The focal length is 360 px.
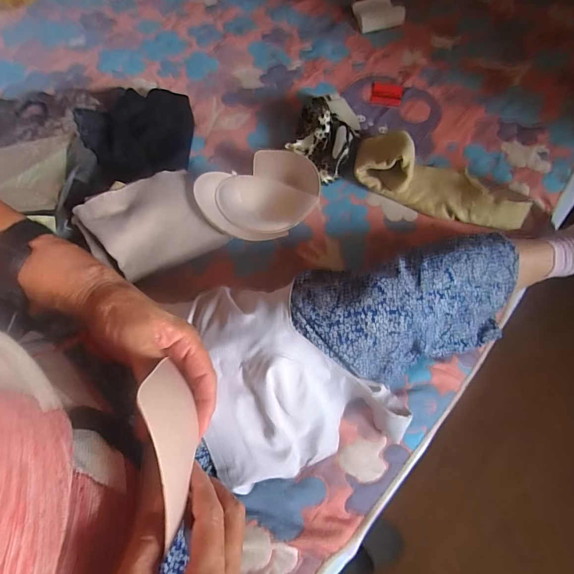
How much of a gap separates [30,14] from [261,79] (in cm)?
63.8

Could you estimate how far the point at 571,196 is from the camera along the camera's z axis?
0.65m

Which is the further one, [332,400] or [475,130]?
[475,130]

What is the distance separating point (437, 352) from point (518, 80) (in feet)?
2.23

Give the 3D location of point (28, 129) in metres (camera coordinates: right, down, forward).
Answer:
(-0.492, -0.301, 0.693)

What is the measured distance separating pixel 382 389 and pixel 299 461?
122mm

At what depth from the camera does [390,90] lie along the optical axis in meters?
0.78

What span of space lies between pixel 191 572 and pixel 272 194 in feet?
1.64

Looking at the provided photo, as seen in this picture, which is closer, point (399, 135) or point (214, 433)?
point (214, 433)

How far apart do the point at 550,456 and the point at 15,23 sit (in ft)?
5.53

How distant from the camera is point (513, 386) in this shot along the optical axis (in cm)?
92.7

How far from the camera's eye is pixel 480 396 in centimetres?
91.6

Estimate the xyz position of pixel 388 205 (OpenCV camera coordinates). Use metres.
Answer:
(0.174, -0.139, 0.622)

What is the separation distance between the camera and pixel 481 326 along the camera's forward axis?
51.1 centimetres

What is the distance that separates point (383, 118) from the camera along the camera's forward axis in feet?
2.37

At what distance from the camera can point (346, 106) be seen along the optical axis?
0.72m

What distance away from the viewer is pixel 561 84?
78.0cm

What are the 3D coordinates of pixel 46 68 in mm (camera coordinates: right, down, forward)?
(-541, -492, 819)

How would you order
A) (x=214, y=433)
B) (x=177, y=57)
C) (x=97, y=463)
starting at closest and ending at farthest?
(x=97, y=463) → (x=214, y=433) → (x=177, y=57)

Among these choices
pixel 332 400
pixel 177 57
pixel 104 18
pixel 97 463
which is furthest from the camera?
pixel 104 18

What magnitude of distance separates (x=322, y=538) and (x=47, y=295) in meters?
0.37

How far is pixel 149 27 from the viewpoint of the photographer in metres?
0.89

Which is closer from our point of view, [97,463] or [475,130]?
[97,463]
